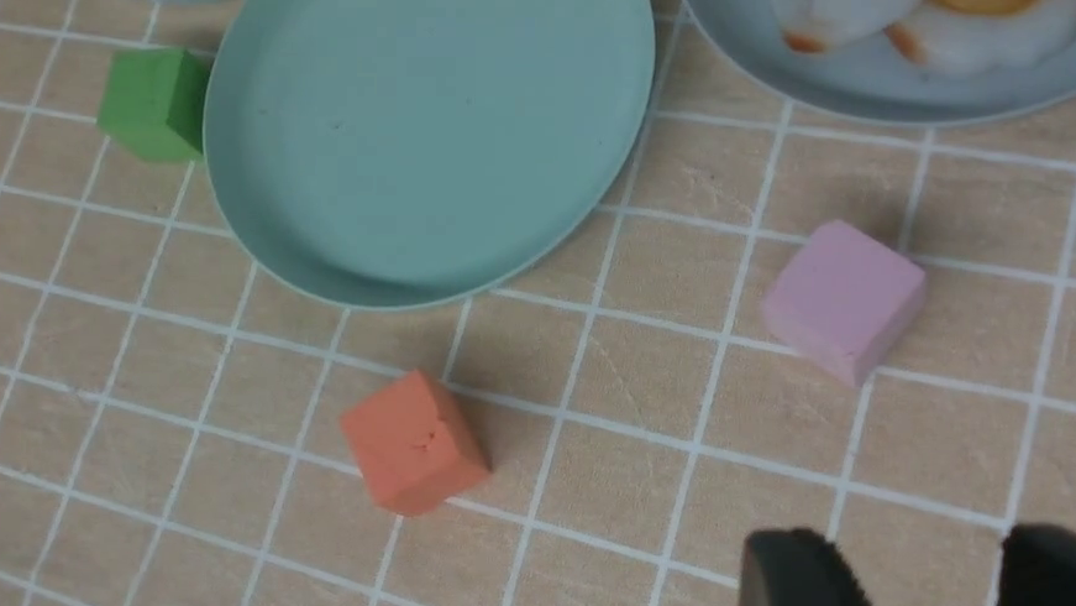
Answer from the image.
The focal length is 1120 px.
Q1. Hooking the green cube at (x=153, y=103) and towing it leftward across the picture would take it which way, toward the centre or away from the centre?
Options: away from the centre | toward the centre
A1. away from the centre

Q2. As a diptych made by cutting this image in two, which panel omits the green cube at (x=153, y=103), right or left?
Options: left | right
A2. right

